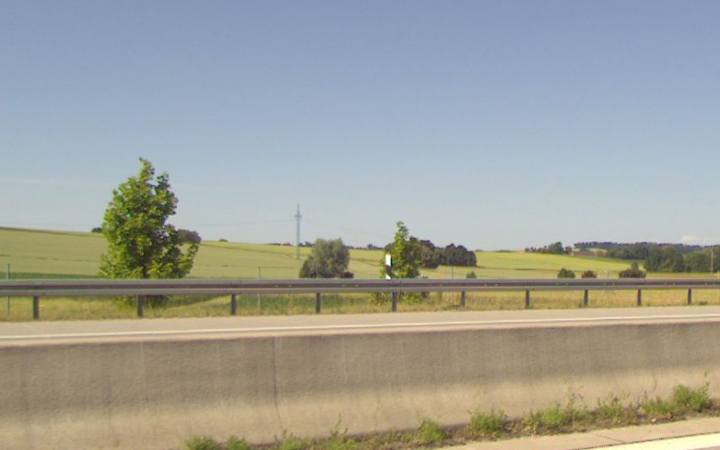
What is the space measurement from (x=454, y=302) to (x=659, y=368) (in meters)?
13.6

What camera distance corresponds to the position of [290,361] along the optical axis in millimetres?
6656

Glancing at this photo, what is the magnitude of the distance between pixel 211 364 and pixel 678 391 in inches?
171

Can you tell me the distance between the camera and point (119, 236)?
23649mm

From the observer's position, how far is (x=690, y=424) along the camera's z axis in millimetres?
7364

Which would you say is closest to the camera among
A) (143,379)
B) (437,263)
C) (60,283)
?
(143,379)

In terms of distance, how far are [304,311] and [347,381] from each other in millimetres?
12132

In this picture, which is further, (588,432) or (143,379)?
(588,432)

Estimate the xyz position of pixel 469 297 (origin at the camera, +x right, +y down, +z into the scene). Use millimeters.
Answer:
(2892, 1821, 23546)

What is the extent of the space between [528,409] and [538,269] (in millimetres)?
16608

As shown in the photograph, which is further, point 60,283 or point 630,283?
point 630,283

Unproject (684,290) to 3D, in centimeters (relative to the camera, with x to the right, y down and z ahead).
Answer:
(956, 184, 2628)

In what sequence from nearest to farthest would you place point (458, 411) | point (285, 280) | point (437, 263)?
point (458, 411)
point (285, 280)
point (437, 263)

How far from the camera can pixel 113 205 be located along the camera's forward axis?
76.2 ft

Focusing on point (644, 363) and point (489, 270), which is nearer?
point (644, 363)

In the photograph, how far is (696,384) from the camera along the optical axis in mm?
8324

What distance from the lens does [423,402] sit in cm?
709

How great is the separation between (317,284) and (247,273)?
5.51ft

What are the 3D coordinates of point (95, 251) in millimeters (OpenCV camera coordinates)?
(-6850, 674, 23967)

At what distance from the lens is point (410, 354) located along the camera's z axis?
23.5 feet

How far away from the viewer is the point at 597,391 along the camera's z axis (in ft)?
25.8

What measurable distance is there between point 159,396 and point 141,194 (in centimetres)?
1825

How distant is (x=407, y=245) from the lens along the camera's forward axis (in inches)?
1200
